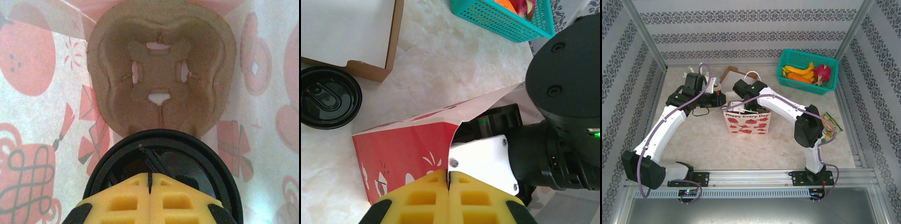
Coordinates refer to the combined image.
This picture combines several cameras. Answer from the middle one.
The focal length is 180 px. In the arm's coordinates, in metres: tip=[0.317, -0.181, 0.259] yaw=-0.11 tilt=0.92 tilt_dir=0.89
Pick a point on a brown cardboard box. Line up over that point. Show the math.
Brown cardboard box: pixel (348, 32)
Going straight down, the gripper lands at: (398, 174)
Offset right in the image ~ -0.049 m
Offset up in the image ~ 0.221 m
Image right, in the arm's axes = (cos(yaw), sin(yaw)) = (cos(-0.11), sin(-0.11)) = (0.994, -0.110)
Image up, in the arm's axes = (-sin(yaw), cos(yaw)) = (0.110, 0.994)
Move = offset right * image right + offset up * image up = -0.049 * (0.994, -0.110) + 0.221 * (0.110, 0.994) = (-0.024, 0.225) m
New position = tip + move = (0.317, -0.181) + (-0.024, 0.225) = (0.293, 0.044) m
Length of the move = sqrt((-0.024)**2 + 0.225**2) = 0.226 m
Lined up already (within 0.02 m)? 0.226 >= 0.02, so no
